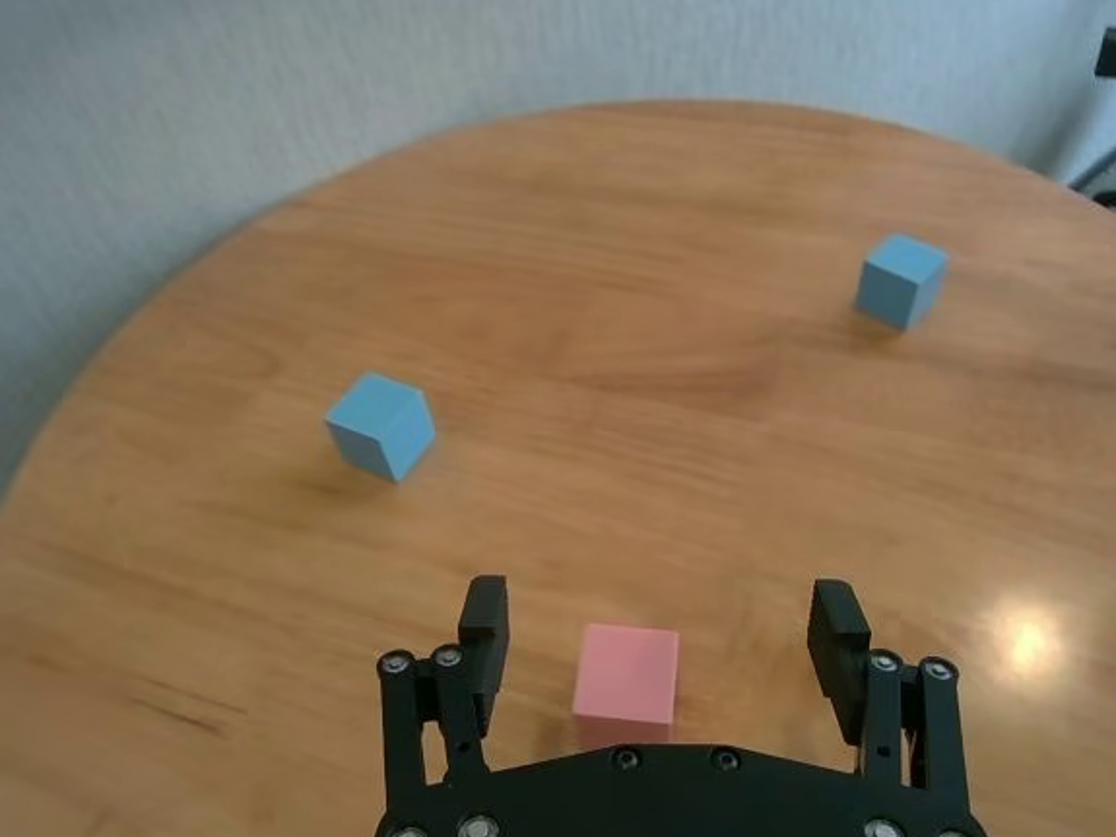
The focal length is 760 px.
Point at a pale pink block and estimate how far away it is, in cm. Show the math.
Position in the image: (627, 676)
Endpoints: (575, 684), (675, 693)
Apparent span = sqrt((675 - 575)**2 + (693 - 684)**2) = 100 px
Actual span ~ 3.1 cm
Depth = focal length * actual span / apparent span = 760 * 3.1 / 100 = 23.6 cm
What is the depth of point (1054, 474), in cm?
31.4
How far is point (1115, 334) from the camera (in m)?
0.368
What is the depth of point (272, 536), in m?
0.317
